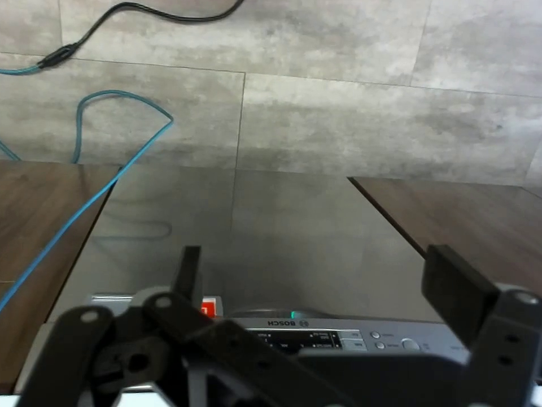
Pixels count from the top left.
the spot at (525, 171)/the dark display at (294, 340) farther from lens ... the spot at (525, 171)
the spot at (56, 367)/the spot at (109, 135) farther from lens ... the spot at (109, 135)
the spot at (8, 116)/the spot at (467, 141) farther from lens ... the spot at (467, 141)
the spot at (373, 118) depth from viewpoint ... 115.6 cm
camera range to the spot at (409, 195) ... 101.3 cm
